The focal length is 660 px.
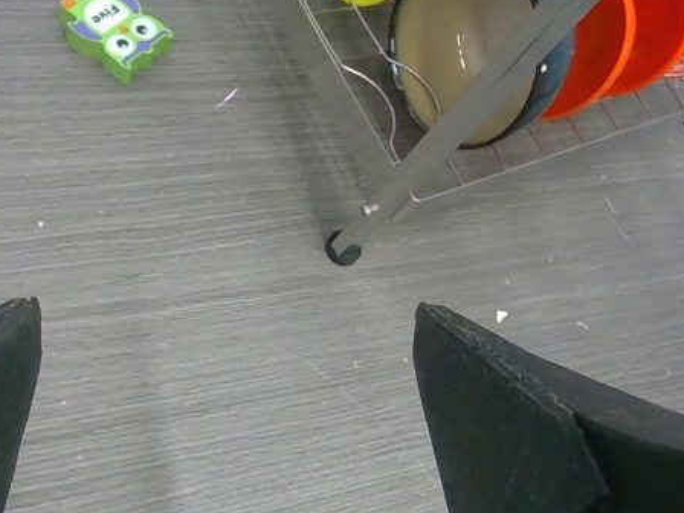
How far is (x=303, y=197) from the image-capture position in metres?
0.447

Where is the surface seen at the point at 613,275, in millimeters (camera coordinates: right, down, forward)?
(197, 14, 524)

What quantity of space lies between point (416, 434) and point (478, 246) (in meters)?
0.146

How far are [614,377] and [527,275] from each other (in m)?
0.089

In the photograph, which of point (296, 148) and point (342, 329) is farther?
point (296, 148)

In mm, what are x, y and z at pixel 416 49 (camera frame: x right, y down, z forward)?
(47, -138, 447)

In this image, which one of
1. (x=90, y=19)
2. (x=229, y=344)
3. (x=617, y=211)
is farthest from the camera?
(x=617, y=211)

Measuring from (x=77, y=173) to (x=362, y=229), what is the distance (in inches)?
7.10

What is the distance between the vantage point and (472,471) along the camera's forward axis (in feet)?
0.391

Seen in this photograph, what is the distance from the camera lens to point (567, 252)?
516 millimetres

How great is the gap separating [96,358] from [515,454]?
0.302m

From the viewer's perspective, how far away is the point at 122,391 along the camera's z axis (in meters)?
0.353

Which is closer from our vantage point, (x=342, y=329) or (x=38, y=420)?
(x=38, y=420)

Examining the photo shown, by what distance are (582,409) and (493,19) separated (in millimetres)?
349

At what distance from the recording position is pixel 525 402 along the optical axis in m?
0.098

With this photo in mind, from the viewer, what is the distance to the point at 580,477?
0.084m

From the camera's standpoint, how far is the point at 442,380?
0.134 metres

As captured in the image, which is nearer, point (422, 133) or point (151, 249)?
point (151, 249)

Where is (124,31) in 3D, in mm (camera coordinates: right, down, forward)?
(-146, -152, 422)

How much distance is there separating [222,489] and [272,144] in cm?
22.8

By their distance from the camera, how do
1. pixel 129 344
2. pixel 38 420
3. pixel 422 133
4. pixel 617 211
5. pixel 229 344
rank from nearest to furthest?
pixel 38 420 < pixel 129 344 < pixel 229 344 < pixel 422 133 < pixel 617 211

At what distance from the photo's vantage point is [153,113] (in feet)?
1.403

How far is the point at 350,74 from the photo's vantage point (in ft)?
1.650
